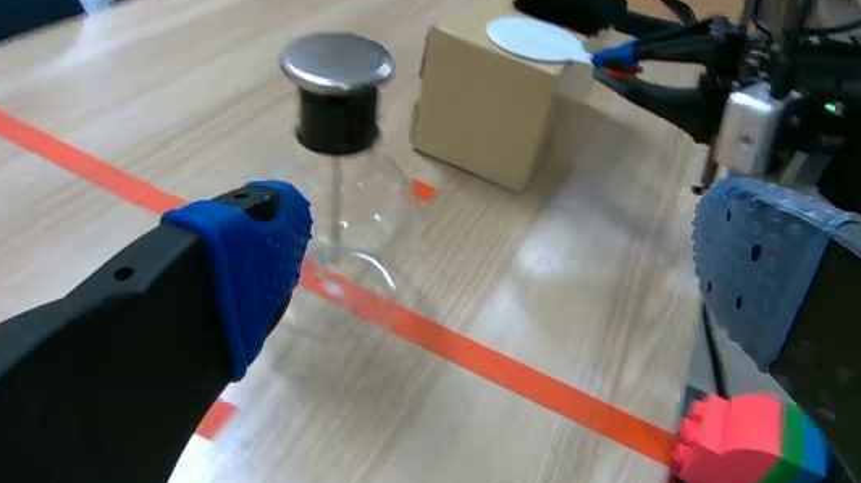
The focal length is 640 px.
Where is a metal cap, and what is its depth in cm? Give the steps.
Pixel: (327, 63)
Edge pixels: (281, 63), (393, 63)
Size in the image = 393 - 281 = 112 px
Actual size: about 4.8 cm
Depth = focal length * actual size / size in the image = 640 * 4.8 / 112 = 27.4 cm
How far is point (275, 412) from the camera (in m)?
0.309
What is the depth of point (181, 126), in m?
0.479
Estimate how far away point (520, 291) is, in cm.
40.2
